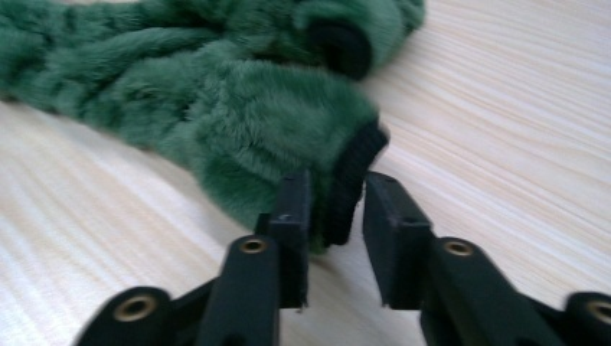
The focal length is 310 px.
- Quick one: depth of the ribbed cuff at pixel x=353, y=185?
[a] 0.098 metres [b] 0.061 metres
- a
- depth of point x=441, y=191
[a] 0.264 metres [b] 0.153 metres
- b
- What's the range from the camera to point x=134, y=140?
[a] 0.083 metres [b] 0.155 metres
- b
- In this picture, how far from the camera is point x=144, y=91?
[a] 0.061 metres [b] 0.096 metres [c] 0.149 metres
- c
